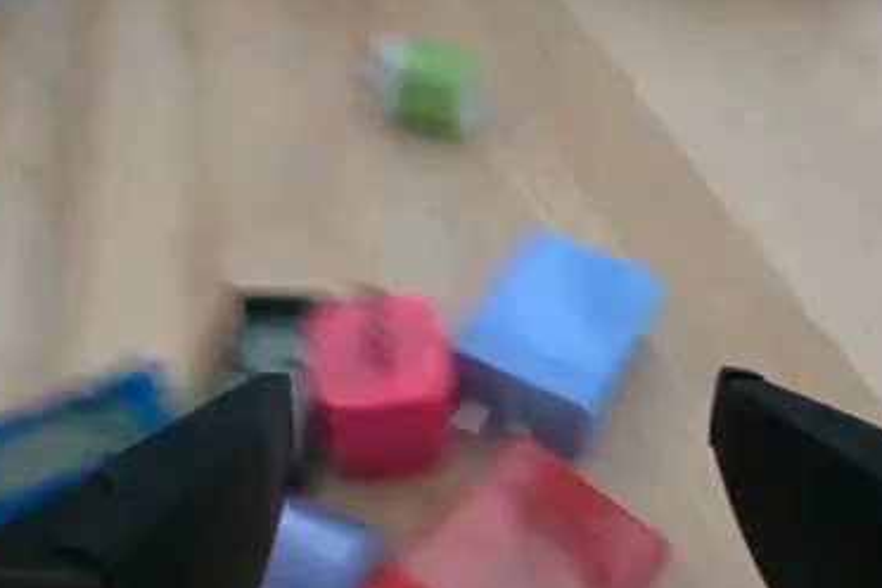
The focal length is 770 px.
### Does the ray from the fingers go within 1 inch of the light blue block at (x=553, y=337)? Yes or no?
no

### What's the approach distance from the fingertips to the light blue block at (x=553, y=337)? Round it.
about 9 centimetres

